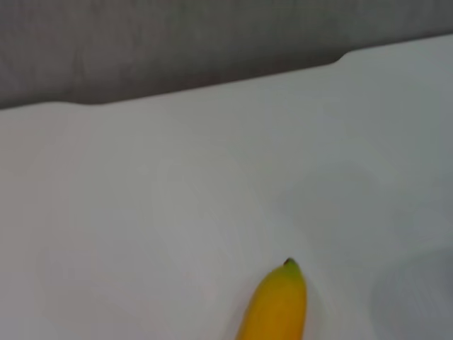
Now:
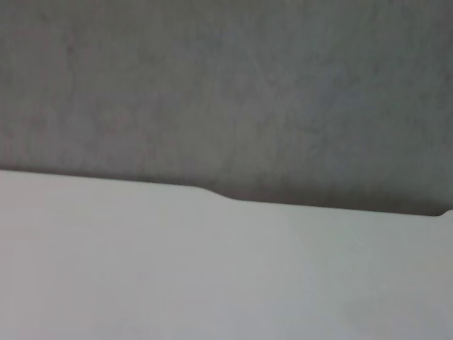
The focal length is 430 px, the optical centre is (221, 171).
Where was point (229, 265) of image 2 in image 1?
[99, 180]
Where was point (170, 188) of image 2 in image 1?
[18, 111]
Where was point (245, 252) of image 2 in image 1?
[117, 161]
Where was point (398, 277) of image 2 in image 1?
[293, 141]
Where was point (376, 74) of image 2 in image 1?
out of view
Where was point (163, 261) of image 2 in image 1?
[17, 197]
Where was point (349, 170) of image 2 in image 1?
[222, 36]
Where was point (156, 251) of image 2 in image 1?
[8, 188]
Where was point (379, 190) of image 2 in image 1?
[265, 50]
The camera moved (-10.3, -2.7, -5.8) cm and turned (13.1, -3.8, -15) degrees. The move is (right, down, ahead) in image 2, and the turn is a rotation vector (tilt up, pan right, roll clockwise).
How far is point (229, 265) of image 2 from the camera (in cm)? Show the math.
Match in image 1: (99, 180)
Lens distortion: small
Corrected for the turn = (99, 180) rotated by (-13.1, 3.8, 15) degrees = (116, 250)
Disparity in x = 116 − 229 = -113 px
Pixels from centre = 116 − 221 = -105 px
Depth = (focal length × move right − pixels from centre × move ahead) ÷ disparity = (430 × (-10.3) − (-105) × (-5.8)) ÷ (-113) = (-4429 − 609) ÷ (-113) = -5038 ÷ (-113) = 44.6 cm
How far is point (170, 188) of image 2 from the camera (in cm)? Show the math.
Match in image 1: (18, 111)
Lens distortion: small
Corrected for the turn = (18, 111) rotated by (-13.1, 3.8, 15) degrees = (64, 164)
Disparity in x = 64 − 170 = -106 px
Pixels from centre = 64 − 221 = -157 px
Depth = (focal length × move right − pixels from centre × move ahead) ÷ disparity = (430 × (-10.3) − (-157) × (-5.8)) ÷ (-106) = (-4429 − 910.6) ÷ (-106) = -5339.6 ÷ (-106) = 50.4 cm
